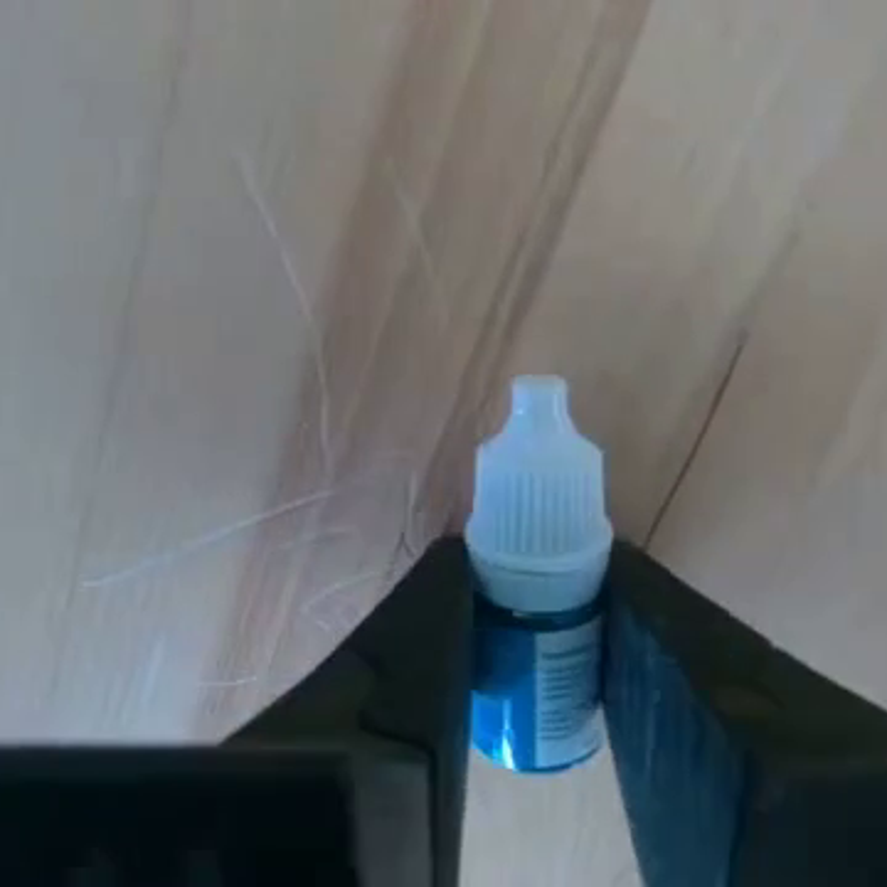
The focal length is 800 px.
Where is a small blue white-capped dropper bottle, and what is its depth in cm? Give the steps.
Location: (538, 530)
Opposite edges: (539, 378), (539, 772)
Size in the image = 772 − 378 = 394 px
True size ≈ 4.7 cm
Distance = focal length × true size / size in the image = 800 × 4.7 / 394 = 9.5 cm
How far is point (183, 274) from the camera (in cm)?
9.5
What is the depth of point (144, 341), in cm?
9.8
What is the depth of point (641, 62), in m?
0.085
